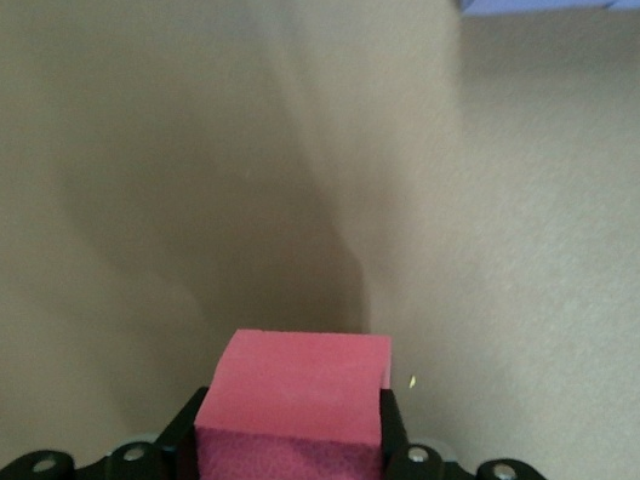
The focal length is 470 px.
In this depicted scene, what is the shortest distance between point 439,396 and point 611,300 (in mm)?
81

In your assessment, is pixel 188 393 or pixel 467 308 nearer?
pixel 467 308

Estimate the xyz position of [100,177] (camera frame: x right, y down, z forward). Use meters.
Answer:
(-0.095, -0.027, 0.204)

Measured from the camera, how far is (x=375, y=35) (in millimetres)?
170

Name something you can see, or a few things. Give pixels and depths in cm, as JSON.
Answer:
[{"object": "crimson block", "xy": [292, 409], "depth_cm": 13.5}]

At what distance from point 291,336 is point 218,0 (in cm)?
12.7

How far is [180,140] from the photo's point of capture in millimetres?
193

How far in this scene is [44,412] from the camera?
248 millimetres

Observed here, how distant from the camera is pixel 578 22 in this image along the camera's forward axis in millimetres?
158

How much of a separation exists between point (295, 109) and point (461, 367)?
128 millimetres

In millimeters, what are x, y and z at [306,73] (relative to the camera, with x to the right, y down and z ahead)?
(-5, -62, 177)

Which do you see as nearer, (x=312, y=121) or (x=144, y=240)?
(x=312, y=121)

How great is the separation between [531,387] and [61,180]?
8.79 inches

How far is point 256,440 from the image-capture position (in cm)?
12.7

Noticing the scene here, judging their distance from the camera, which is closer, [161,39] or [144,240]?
[161,39]

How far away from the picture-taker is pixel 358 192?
18.7 centimetres

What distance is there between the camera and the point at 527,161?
173mm

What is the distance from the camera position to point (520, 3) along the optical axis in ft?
0.48
